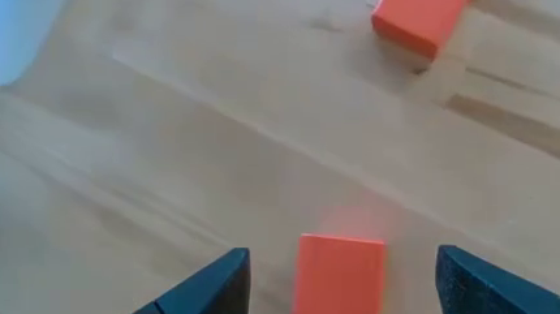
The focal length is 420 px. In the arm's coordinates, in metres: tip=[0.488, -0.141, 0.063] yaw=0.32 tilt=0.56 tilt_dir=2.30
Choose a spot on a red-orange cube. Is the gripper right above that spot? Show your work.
Red-orange cube: at (340, 280)
Where the gripper would land: (364, 261)
Error right in the picture ≈ -0.009 m
Error up in the picture ≈ -0.007 m
Picture right, in the arm's axes = (cos(yaw), sin(yaw)) = (cos(0.32), sin(0.32)) = (0.949, 0.315)
Picture up, in the arm's axes = (-sin(yaw), cos(yaw)) = (-0.315, 0.949)
Move = error right * picture right + error up * picture up = -0.009 * (0.949, 0.315) + (-0.007) * (-0.315, 0.949) = (-0.006, -0.009) m
Target = tip + move = (0.488, -0.141) + (-0.006, -0.009) = (0.482, -0.150) m
Length of the move = sqrt((-0.006)^2 + (-0.009)^2) = 0.011 m
Lined up (within 0.02 m)? 0.011 < 0.02, so yes
